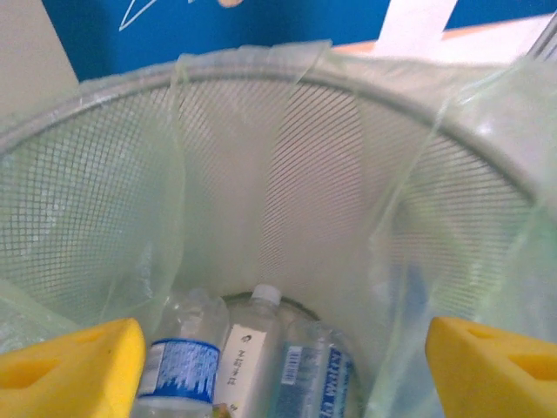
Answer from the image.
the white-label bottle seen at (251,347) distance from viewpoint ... 31.4 cm.
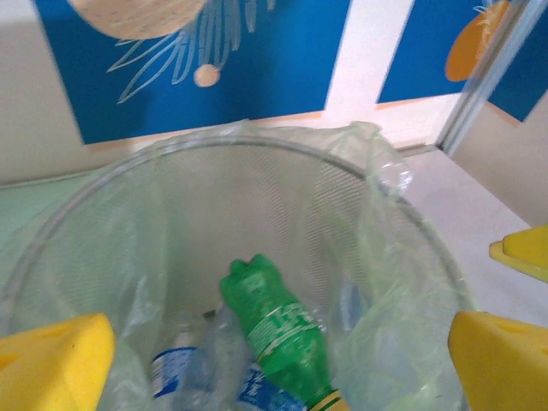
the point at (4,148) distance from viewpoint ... 44.5 cm.
